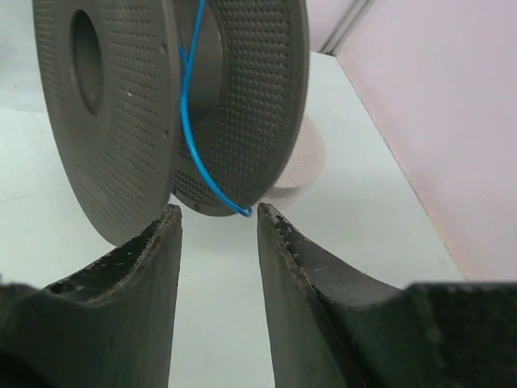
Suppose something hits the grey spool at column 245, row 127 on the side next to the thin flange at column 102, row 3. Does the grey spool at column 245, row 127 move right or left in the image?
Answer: right
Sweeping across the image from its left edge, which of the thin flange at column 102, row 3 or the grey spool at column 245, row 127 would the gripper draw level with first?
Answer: the thin flange
